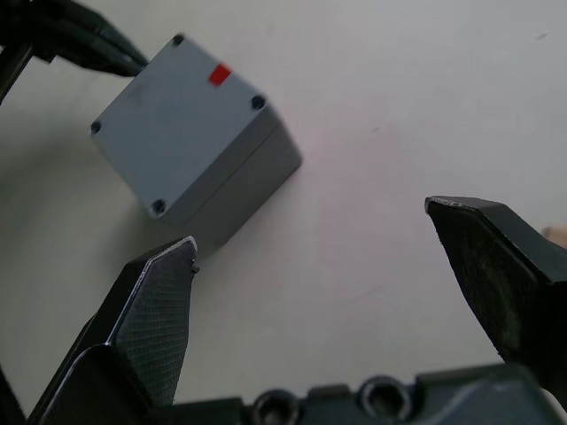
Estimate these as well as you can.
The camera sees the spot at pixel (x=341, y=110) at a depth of 20 cm.
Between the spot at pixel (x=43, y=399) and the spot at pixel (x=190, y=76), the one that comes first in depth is the spot at pixel (x=43, y=399).
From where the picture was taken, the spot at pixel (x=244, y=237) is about 20 cm away.
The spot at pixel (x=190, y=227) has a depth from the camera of 17 cm.
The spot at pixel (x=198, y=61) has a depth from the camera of 17 cm.
